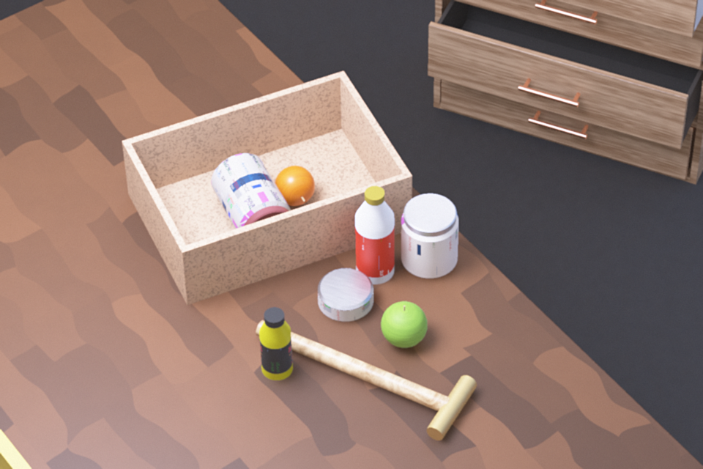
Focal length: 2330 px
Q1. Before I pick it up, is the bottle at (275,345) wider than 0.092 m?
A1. nope

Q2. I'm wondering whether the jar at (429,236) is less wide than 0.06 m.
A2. nope

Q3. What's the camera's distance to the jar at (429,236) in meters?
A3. 3.53 m

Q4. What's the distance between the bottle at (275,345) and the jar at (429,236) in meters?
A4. 0.30 m

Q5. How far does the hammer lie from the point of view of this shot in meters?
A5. 3.43 m

